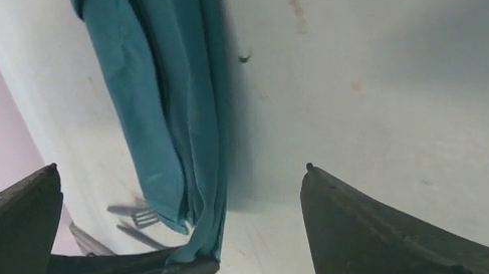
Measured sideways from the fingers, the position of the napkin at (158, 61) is 1.5 cm to the left.
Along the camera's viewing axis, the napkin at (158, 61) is 27.1 cm out.
